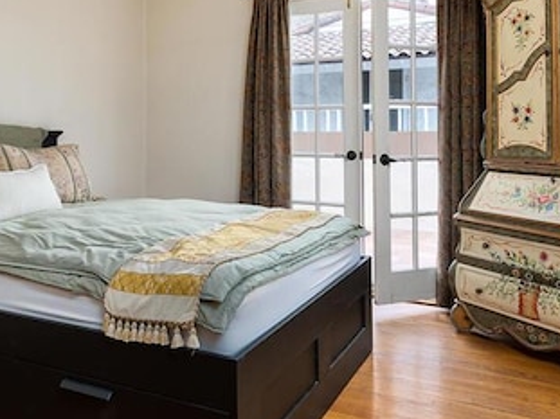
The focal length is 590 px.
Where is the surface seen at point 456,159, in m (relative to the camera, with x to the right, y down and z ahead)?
(1.04, -0.32, 3.86)

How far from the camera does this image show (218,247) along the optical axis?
82.3 inches

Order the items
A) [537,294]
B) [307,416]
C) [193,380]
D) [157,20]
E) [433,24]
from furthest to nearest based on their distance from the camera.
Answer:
[157,20]
[433,24]
[537,294]
[307,416]
[193,380]

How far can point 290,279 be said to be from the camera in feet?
7.20

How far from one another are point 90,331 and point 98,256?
9.8 inches

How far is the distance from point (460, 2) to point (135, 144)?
2585 mm

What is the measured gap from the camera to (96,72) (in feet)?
14.1

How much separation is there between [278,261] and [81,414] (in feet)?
2.68

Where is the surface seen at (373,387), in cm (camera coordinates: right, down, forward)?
(38, 76, 277)

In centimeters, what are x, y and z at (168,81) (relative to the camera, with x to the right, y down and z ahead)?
(-92, -105, 476)

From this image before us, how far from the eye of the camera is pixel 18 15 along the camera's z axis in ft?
11.6

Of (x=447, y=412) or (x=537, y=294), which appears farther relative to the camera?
(x=537, y=294)

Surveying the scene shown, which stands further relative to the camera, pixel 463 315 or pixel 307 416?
pixel 463 315

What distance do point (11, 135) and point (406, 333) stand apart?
8.24 ft

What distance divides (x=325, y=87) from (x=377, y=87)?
414 millimetres

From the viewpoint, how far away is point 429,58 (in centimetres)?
396

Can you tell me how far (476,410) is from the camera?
261 cm

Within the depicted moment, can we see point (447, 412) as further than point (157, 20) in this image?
No

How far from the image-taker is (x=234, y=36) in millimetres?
4477

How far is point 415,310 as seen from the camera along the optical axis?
401cm

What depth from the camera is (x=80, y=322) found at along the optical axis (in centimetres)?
191

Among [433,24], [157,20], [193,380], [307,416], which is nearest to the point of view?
[193,380]

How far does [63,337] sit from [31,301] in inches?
7.8
